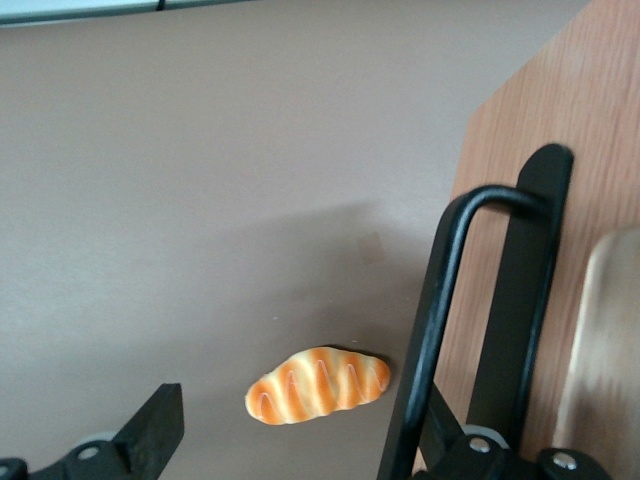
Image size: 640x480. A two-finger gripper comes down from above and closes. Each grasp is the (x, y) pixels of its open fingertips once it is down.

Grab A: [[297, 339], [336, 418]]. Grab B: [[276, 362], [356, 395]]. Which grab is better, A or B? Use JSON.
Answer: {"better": "A", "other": "finger_hits_object"}

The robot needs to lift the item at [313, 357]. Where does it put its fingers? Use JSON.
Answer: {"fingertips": [[308, 336], [327, 421]]}

